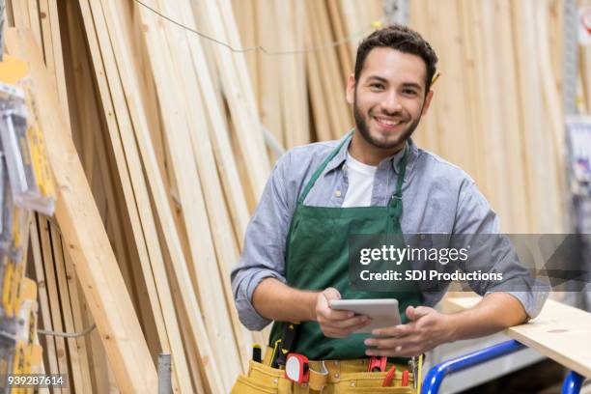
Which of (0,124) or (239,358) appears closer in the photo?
(0,124)

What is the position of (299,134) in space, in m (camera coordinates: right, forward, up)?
(0.02, 3.48, 0.27)

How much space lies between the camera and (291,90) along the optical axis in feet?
11.4

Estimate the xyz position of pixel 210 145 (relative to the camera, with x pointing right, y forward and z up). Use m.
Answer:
(-0.29, 2.71, 0.18)

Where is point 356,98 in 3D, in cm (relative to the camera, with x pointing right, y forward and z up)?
(16, 208, 26)

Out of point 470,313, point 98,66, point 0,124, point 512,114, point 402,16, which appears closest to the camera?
point 0,124

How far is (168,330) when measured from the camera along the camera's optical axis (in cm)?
245

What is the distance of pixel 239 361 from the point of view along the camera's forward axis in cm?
268

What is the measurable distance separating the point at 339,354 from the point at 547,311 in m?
0.62

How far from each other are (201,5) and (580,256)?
152cm

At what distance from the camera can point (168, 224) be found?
2.49m

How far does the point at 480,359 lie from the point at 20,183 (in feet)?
4.26

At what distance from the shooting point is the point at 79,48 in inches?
103

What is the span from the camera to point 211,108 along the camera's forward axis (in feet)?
8.97

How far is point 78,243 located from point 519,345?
121 centimetres

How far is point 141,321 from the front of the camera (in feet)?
9.07

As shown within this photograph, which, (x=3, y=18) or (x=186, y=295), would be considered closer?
(x=3, y=18)

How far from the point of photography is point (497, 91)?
14.4 feet

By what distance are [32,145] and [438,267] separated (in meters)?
1.04

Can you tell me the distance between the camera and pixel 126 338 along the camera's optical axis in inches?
82.2

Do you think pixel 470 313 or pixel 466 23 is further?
pixel 466 23

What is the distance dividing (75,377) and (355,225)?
1.05m

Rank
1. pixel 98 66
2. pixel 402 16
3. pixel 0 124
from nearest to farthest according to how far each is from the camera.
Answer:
pixel 0 124 < pixel 98 66 < pixel 402 16
